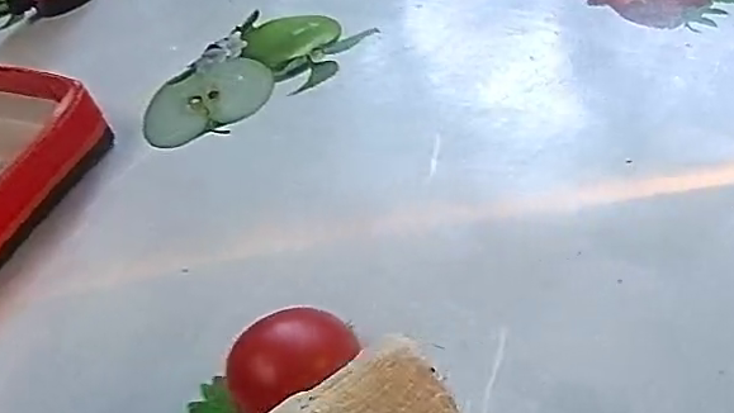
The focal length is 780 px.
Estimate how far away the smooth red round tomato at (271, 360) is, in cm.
18.6
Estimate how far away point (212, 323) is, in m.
0.228
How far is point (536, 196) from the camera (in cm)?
22.8
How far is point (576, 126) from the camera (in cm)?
24.2
